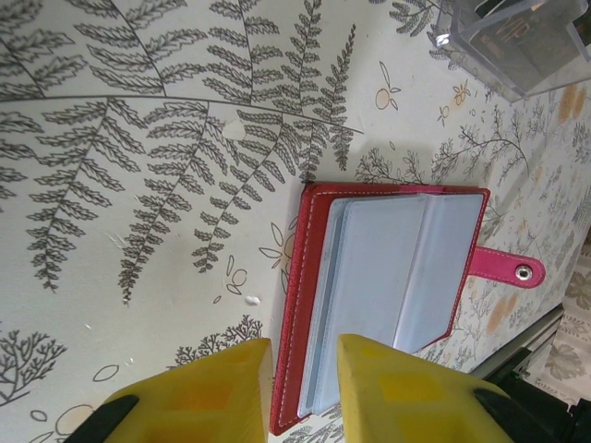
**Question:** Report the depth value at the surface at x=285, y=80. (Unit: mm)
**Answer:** 109 mm.

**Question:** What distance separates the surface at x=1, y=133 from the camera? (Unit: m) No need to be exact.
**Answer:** 0.07 m.

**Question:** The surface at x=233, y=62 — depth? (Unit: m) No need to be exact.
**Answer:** 0.10 m.

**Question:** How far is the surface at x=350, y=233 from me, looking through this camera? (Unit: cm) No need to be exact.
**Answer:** 14 cm.

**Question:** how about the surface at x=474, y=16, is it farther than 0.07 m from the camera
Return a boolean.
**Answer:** True

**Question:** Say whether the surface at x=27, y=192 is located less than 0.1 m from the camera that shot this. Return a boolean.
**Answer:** True

